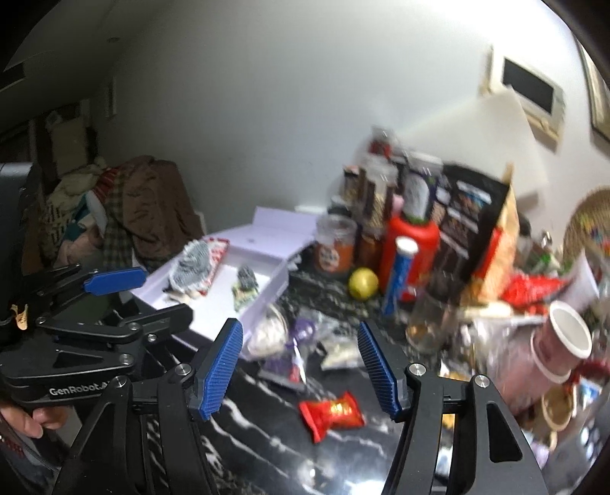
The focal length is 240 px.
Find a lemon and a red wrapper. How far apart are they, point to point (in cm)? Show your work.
Lemon: pixel (363, 284), depth ≈ 41.3 cm
Red wrapper: pixel (342, 413), depth ≈ 22.7 cm
Offset across the image ≈ 14.8 cm
Depth offset = 41.3 - 22.7 = 18.6 cm
Distance = sqrt(offset across the image^2 + depth offset^2) = sqrt(14.8^2 + 18.6^2) = 23.8 cm
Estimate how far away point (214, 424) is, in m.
0.23
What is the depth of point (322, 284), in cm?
47.7
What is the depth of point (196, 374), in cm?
7.1
